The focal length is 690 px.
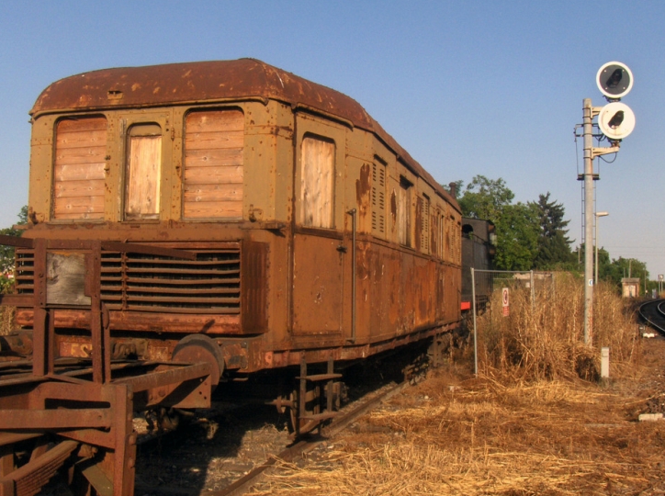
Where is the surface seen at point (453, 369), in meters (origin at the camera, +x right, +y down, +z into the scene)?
(2.21, 2.22, 12.64)

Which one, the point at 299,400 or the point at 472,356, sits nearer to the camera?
the point at 299,400

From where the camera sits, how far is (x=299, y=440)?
6673 millimetres

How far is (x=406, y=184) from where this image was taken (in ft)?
30.2

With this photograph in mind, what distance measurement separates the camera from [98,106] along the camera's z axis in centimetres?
631

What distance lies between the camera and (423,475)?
222 inches

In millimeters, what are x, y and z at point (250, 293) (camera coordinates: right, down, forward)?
(-660, 366, 5585)

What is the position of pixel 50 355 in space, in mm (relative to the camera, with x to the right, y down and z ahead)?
(-1571, 595, 3874)

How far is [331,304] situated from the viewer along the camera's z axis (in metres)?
6.59

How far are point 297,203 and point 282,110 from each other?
0.83m

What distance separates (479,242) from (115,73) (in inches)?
583

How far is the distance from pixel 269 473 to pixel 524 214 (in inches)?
2407

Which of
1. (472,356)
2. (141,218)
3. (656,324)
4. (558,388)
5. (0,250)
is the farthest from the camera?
(656,324)

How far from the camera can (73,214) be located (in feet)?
21.0

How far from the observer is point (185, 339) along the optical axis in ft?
17.7

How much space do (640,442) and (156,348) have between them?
491cm

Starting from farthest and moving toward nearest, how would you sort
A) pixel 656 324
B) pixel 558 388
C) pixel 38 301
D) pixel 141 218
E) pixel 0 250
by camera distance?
1. pixel 656 324
2. pixel 0 250
3. pixel 558 388
4. pixel 141 218
5. pixel 38 301

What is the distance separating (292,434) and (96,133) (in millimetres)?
3362

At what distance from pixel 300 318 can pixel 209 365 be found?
4.18 feet

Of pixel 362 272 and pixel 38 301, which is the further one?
pixel 362 272

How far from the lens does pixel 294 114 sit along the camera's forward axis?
627 cm

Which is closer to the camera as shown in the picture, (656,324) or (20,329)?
(20,329)

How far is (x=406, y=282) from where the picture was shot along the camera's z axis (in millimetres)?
8844
